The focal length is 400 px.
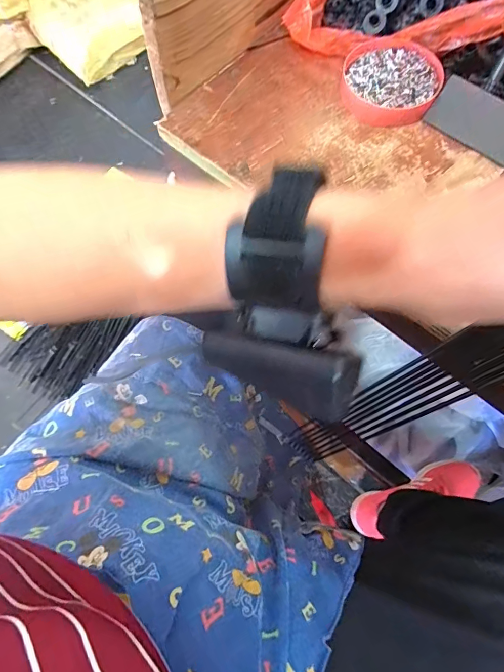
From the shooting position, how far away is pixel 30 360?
1055mm

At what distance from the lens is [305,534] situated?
15.70 inches

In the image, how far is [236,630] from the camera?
0.28 meters

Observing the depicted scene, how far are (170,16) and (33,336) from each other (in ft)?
3.25

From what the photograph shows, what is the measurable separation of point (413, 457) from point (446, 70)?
0.77 meters

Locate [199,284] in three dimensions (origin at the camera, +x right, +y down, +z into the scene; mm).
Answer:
(-21, -20, 159)

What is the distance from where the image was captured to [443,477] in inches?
28.93

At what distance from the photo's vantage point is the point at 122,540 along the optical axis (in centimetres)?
26.9

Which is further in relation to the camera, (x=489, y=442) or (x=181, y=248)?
(x=489, y=442)

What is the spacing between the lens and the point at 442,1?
1.087 ft

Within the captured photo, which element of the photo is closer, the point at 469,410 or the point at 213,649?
the point at 213,649

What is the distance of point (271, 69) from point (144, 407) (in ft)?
1.08

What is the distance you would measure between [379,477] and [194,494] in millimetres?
535

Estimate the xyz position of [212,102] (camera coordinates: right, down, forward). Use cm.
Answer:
(-3.6, -21.2, 36.7)

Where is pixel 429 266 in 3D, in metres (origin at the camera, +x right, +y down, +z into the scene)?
(0.056, -0.022, 0.128)

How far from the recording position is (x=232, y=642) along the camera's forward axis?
0.897ft

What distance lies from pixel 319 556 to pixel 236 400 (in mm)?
163

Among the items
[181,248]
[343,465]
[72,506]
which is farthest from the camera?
[343,465]

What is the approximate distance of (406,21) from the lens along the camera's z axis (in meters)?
0.34

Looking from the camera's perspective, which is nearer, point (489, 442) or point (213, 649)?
point (213, 649)

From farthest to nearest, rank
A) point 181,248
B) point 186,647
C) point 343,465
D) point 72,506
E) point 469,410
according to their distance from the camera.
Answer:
point 343,465, point 469,410, point 72,506, point 186,647, point 181,248

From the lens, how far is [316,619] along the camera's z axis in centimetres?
31.9
